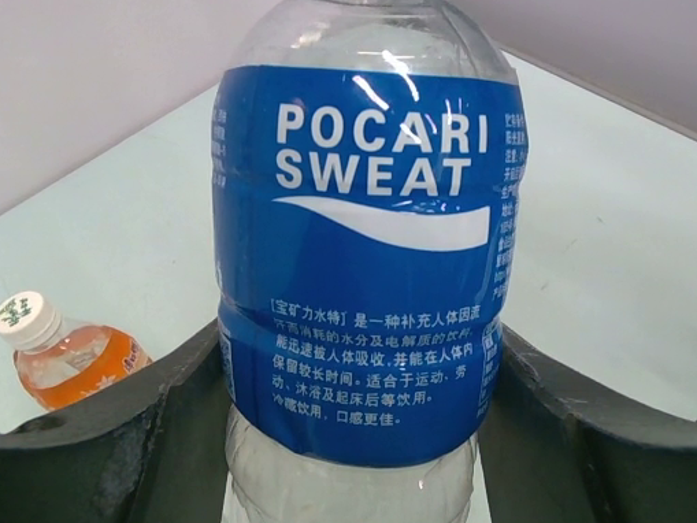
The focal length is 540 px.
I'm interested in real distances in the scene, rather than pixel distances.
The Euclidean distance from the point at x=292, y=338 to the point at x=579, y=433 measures 49 mm.
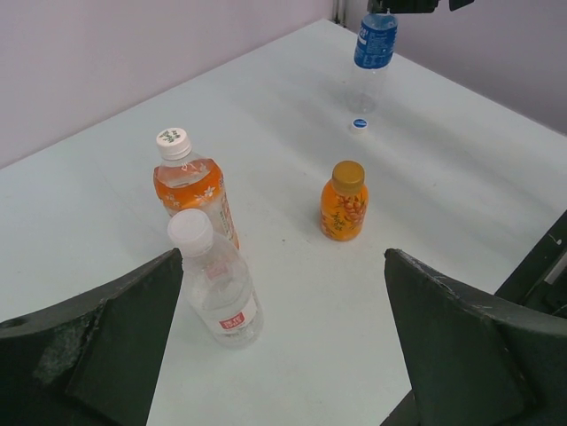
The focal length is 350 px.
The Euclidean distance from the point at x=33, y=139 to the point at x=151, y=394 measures 690 mm.
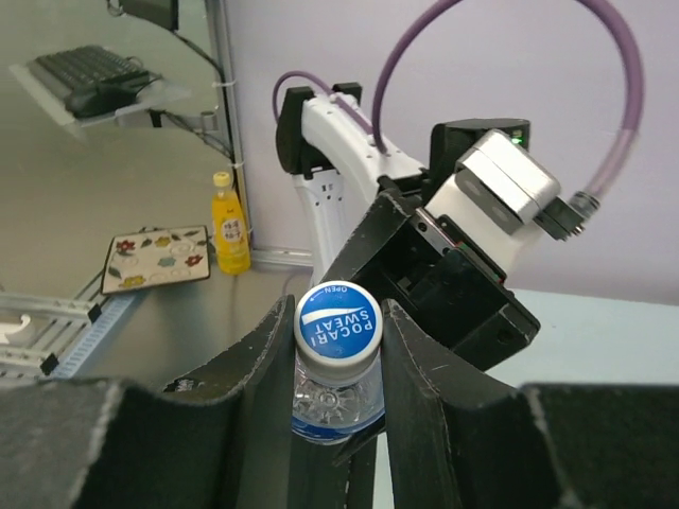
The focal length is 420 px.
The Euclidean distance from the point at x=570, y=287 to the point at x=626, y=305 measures 116 mm.
